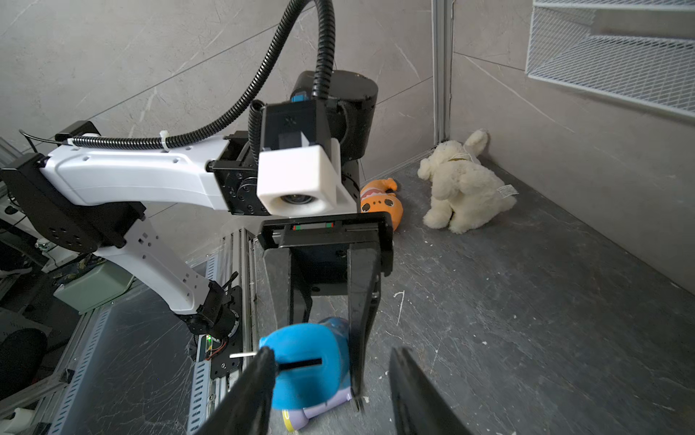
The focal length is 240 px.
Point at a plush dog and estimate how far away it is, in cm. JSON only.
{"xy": [467, 185], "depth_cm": 48.7}
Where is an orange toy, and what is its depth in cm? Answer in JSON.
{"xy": [377, 201], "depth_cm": 56.2}
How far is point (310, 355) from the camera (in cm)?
9.9
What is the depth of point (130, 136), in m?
0.579
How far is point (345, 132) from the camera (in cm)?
19.7
